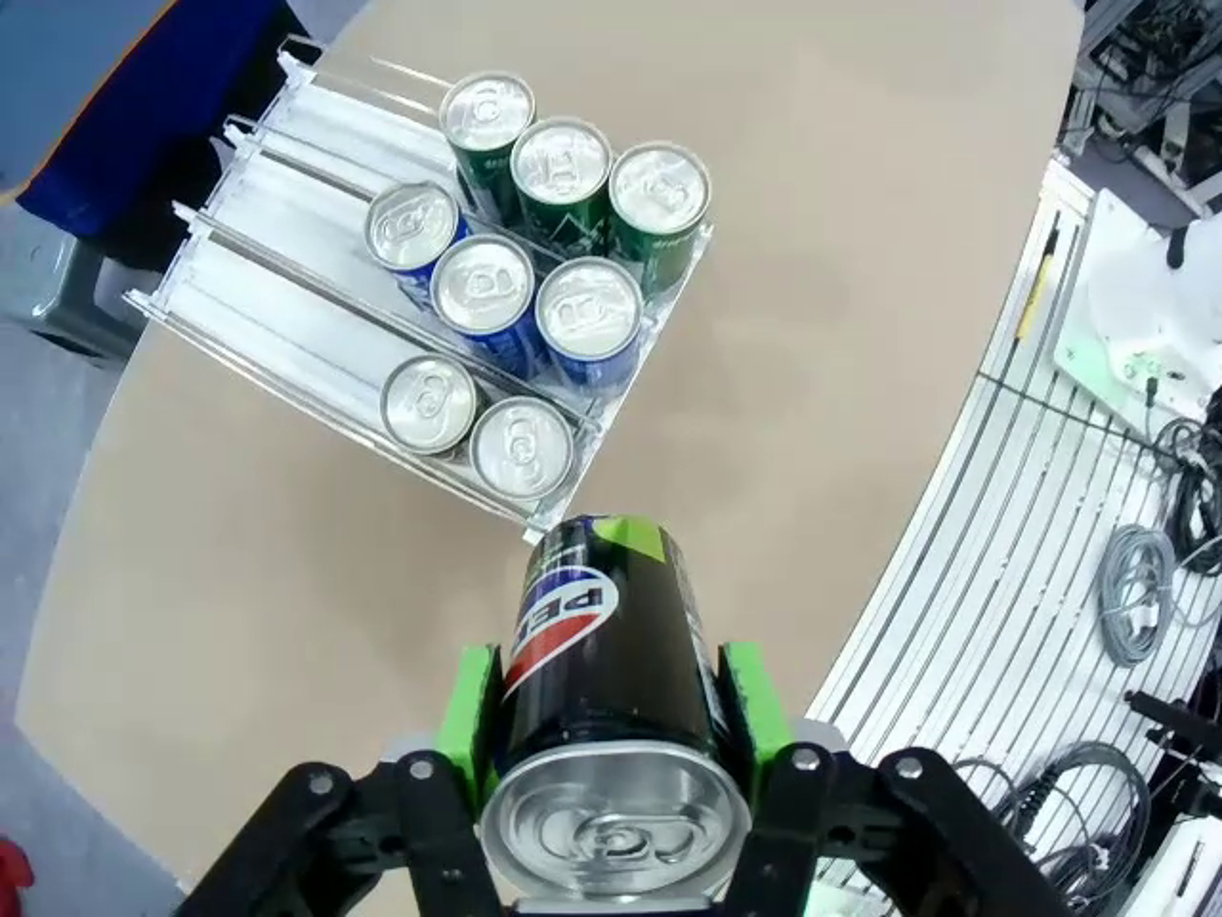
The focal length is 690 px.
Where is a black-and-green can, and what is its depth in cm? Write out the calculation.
Location: (659, 182)
Edges: (611, 219), (703, 219)
Size in the image = 703 − 611 = 92 px
Actual size ≈ 4.6 cm
Depth = focal length × actual size ÷ size in the image = 690 × 4.6 ÷ 92 = 34.5 cm
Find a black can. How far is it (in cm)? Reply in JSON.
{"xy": [617, 803], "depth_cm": 10.5}
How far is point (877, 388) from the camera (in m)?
0.47
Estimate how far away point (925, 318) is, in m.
0.47
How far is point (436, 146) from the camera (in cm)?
47.1
